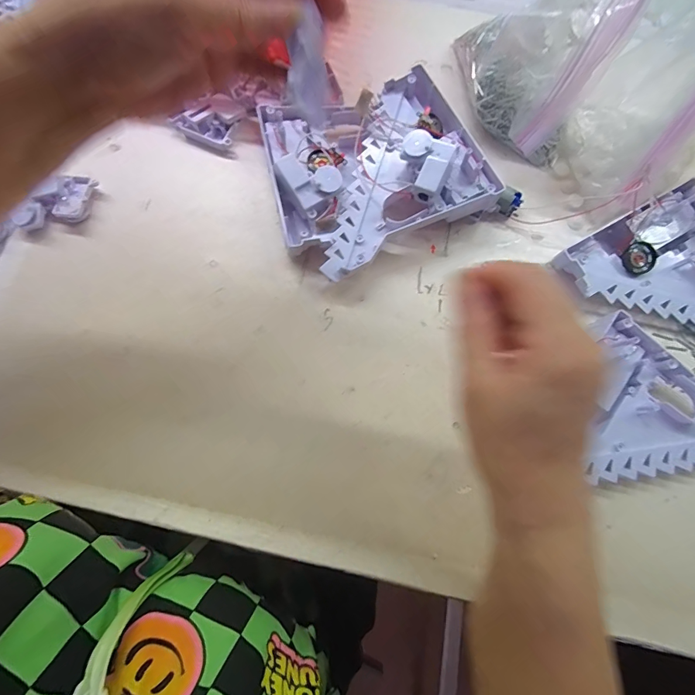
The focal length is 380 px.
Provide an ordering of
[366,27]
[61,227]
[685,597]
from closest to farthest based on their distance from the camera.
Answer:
[685,597] → [61,227] → [366,27]

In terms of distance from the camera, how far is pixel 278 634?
0.258 m

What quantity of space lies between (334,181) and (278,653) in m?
0.342

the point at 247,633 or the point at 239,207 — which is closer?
the point at 247,633

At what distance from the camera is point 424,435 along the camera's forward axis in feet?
0.961

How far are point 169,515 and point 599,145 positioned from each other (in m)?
0.464

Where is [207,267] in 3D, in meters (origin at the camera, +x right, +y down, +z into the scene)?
(-0.122, -0.070, 0.331)

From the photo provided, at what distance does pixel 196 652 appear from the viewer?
0.220 meters

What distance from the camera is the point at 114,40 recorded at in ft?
0.518

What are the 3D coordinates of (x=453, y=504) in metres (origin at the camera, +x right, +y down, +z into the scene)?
(0.079, 0.118, 0.285)

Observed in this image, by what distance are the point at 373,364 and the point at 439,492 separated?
11.0cm

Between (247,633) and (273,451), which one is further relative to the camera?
(273,451)

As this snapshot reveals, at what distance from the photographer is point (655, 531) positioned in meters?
0.282

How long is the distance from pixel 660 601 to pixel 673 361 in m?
0.176

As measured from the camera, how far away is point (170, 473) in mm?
291

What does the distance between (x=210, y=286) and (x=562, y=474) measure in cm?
28.7

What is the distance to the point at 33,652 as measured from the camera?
193 millimetres

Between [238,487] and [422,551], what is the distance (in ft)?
0.474

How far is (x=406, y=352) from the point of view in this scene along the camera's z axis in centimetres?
31.5

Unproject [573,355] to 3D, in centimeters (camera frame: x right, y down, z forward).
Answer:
(9.2, 0.3, 15.4)

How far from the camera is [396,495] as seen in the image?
28.8cm

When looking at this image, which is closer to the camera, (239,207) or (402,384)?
(402,384)

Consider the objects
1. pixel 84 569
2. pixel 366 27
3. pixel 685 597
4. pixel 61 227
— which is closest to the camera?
pixel 84 569
